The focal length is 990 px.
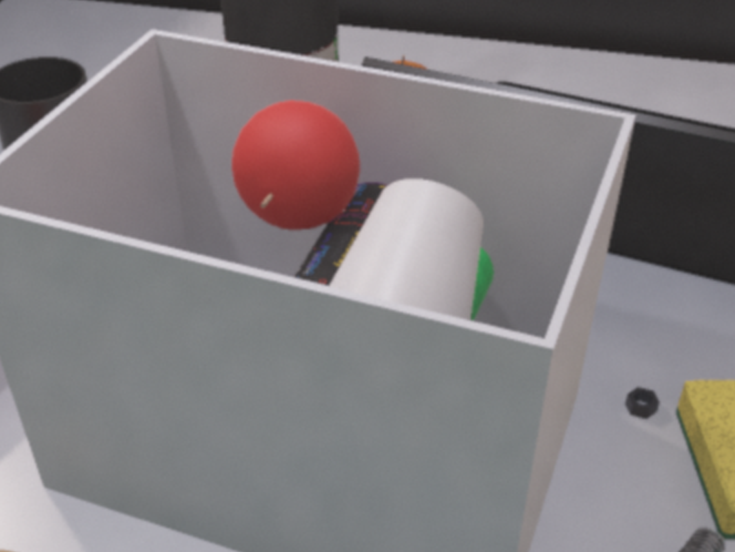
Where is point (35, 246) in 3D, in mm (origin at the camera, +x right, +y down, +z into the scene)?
(-161, -14, 481)

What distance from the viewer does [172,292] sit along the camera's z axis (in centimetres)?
46.5

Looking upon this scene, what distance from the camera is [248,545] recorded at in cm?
57.5

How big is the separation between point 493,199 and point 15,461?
350mm

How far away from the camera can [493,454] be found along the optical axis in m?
0.452

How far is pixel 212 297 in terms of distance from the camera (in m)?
0.457

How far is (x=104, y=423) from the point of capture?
0.552 metres

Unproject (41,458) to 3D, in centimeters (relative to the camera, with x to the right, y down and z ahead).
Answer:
(-20.0, 11.2, 60.0)

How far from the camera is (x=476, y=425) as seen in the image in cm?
44.5

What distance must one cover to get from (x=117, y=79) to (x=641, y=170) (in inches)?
13.45

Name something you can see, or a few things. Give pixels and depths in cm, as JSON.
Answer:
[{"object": "nut", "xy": [642, 398], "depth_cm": 68.0}]

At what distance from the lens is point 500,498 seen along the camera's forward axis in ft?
1.538

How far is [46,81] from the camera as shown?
89.5 centimetres
